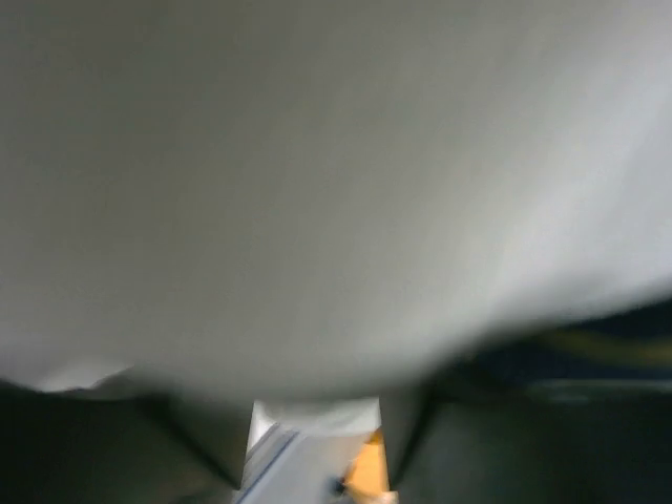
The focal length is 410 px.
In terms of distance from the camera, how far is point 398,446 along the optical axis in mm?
76

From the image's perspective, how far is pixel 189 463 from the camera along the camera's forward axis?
68 mm

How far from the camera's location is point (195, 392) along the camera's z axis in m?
0.07

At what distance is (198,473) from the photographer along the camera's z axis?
0.07 meters

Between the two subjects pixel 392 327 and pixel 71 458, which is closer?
pixel 71 458

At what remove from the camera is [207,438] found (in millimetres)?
77

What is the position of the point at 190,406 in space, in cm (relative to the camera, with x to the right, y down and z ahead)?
(-2.5, 2.5, 7.0)

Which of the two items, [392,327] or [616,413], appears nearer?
[616,413]

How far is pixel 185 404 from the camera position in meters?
0.07

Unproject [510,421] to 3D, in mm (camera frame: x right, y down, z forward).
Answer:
(15, 14, 36)

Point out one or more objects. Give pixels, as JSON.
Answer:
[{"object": "blurred white pillow", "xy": [315, 189]}]

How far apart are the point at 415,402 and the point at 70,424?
0.04 m

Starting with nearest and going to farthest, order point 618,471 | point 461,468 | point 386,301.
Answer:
point 618,471, point 461,468, point 386,301

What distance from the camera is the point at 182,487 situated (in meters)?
0.07

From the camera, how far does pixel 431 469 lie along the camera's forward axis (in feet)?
0.20

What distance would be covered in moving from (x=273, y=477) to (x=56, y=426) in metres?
0.40
